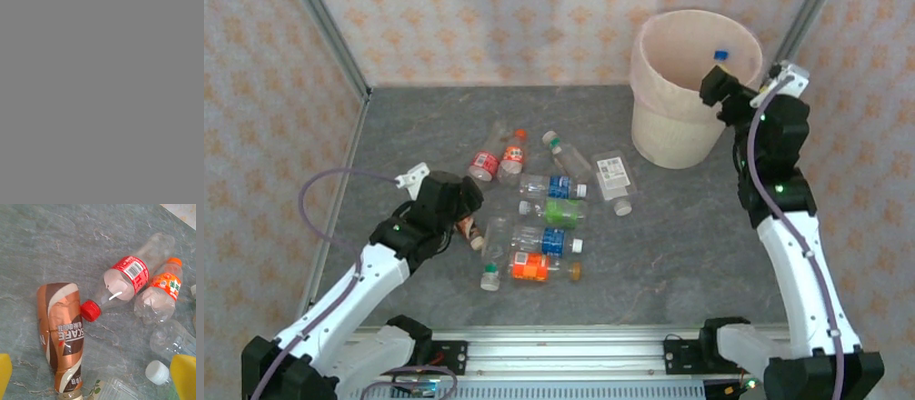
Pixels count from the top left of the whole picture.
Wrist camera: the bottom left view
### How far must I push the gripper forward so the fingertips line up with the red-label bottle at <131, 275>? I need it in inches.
6.8 in

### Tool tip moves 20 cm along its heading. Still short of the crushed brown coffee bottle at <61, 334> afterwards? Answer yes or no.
no

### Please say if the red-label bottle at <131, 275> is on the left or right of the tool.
right

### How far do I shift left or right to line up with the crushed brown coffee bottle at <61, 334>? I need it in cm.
left by 3.5 cm

